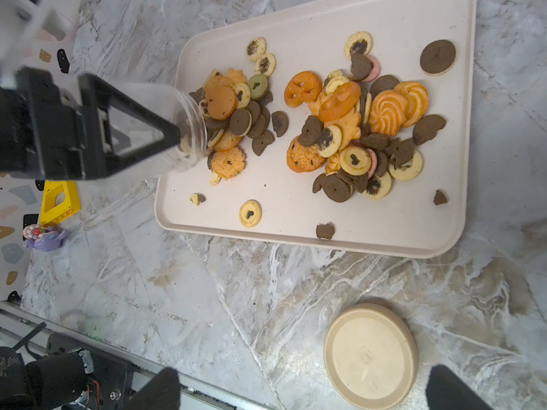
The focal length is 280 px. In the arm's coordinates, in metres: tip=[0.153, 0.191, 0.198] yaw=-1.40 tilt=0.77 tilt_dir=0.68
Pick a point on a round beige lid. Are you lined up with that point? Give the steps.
Round beige lid: pixel (369, 344)
Where the gripper would land if it went straight down: (386, 320)
Offset right in the image: about -0.017 m
Offset up in the image: about -0.019 m
Image right, in the arm's axes = (cos(yaw), sin(yaw)) = (cos(-1.40), sin(-1.40)) = (0.170, -0.985)
Image up, in the arm's axes = (-sin(yaw), cos(yaw)) = (0.985, 0.170)
Move = offset right * image right + offset up * image up = -0.017 * (0.170, -0.985) + (-0.019) * (0.985, 0.170) = (-0.022, 0.014) m
New position = tip + move = (0.153, 0.191) + (-0.022, 0.014) = (0.131, 0.205) m
Distance to move = sqrt((-0.022)^2 + 0.014^2) = 0.026 m
Lined up (within 0.02 m)? 0.026 >= 0.02, so no
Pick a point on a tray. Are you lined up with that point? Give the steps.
Tray: pixel (411, 11)
Where the gripper would land if it went straight down: (386, 320)
Offset right in the image: about 0.038 m
Offset up in the image: about 0.289 m
Image right, in the arm's axes = (cos(yaw), sin(yaw)) = (cos(-1.40), sin(-1.40)) = (0.170, -0.985)
Image up, in the arm's axes = (-sin(yaw), cos(yaw)) = (0.985, 0.170)
Move = offset right * image right + offset up * image up = 0.038 * (0.170, -0.985) + 0.289 * (0.985, 0.170) = (0.291, 0.012) m
New position = tip + move = (0.153, 0.191) + (0.291, 0.012) = (0.444, 0.203) m
Distance to move = sqrt(0.291^2 + 0.012^2) = 0.291 m
Lined up (within 0.02 m)? 0.291 >= 0.02, so no
